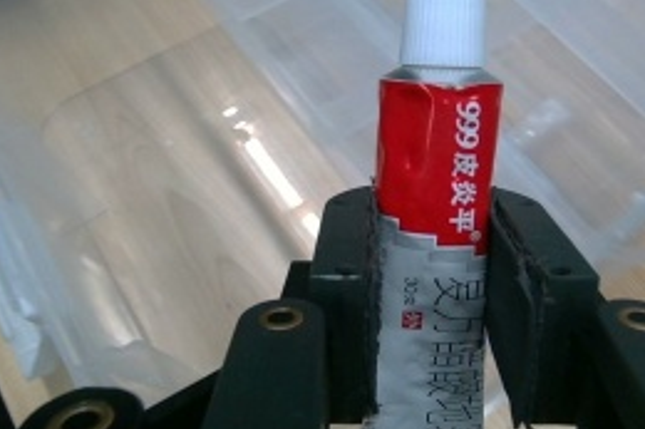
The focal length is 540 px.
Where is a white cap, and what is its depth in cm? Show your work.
Position in the image: (442, 43)
Edge pixels: (405, 16), (484, 16)
Size in pixels = 484 − 405 = 79 px
True size ≈ 1.4 cm
Depth = focal length × true size ÷ size in pixels = 540 × 1.4 ÷ 79 = 9.6 cm
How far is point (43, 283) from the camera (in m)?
0.21
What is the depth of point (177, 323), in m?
0.30
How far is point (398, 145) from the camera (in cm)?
9.3
